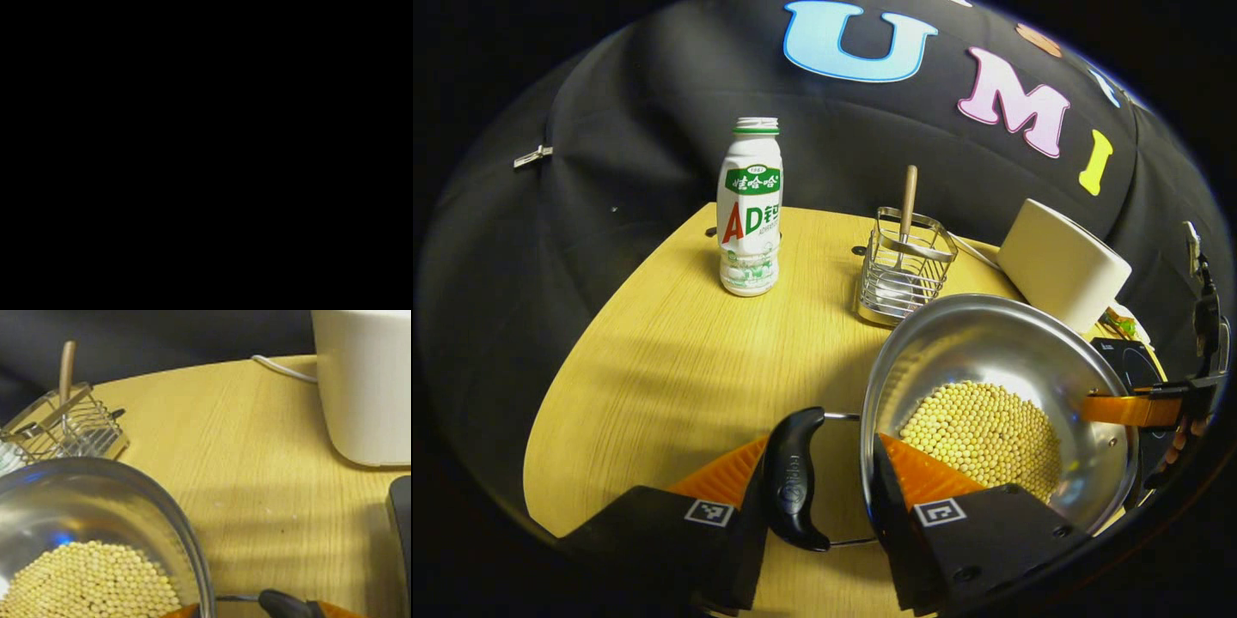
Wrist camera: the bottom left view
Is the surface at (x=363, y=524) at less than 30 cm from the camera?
yes
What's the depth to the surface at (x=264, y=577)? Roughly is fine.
approx. 18 cm
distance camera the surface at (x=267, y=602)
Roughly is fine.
approx. 12 cm
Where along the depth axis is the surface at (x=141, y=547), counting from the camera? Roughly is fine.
approx. 20 cm
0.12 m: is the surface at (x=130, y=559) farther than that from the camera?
yes
